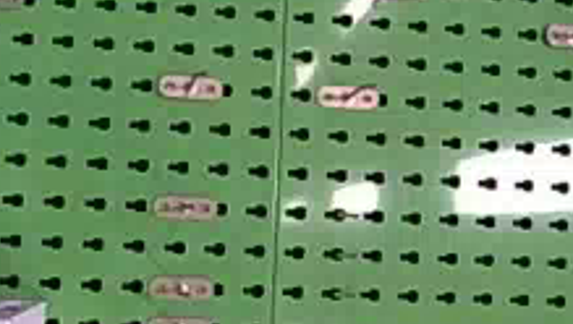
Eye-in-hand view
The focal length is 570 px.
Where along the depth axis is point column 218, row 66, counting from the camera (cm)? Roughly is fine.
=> 72
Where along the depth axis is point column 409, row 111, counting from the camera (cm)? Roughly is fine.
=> 76
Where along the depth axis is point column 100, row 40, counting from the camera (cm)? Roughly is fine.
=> 70
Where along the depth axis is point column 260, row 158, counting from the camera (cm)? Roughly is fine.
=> 72
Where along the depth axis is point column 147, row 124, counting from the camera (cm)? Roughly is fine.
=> 71
